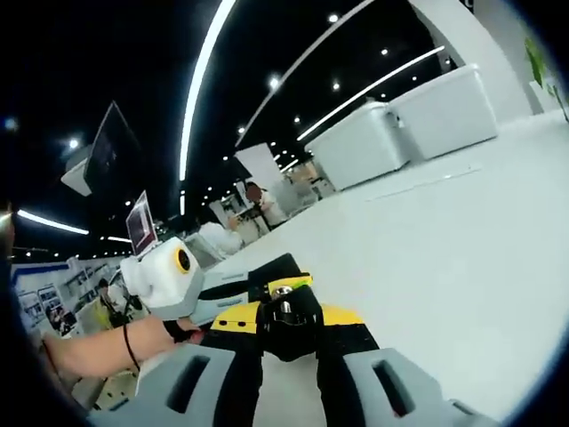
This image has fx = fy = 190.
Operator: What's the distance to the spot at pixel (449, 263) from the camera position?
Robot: 11.4 centimetres
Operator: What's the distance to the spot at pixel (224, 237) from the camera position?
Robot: 152.7 centimetres
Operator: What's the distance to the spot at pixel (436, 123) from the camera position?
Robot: 42.7 centimetres
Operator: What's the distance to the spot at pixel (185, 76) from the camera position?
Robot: 175.4 centimetres
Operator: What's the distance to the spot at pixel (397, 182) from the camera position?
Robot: 47.9 centimetres
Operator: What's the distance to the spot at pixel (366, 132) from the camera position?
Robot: 63.3 centimetres
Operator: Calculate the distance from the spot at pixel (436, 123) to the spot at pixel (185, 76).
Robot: 285.0 centimetres
